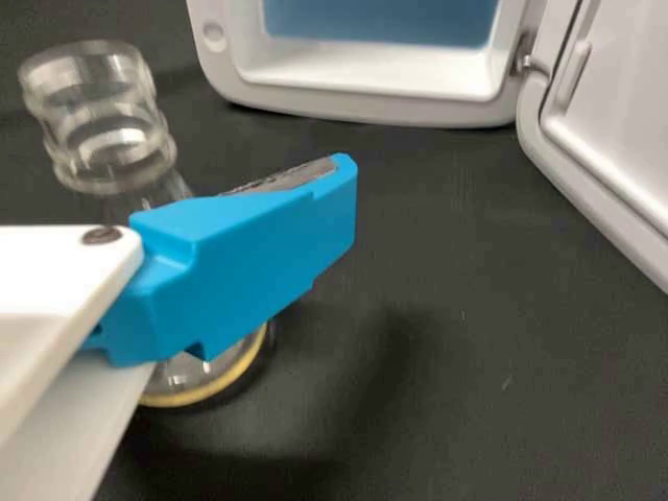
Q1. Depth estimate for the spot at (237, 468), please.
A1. 188 mm.

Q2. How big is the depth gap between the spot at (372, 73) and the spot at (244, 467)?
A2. 190 mm.

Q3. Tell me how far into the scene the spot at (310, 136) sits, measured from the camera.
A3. 366 mm.

